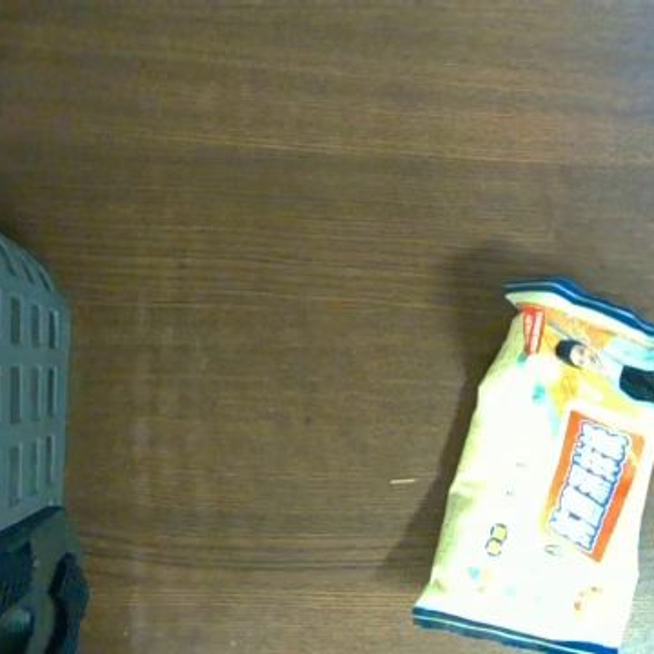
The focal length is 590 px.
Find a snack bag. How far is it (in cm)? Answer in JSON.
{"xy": [594, 378], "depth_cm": 33.8}
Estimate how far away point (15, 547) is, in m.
0.083
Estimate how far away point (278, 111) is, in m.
0.393
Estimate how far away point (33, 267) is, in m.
0.325
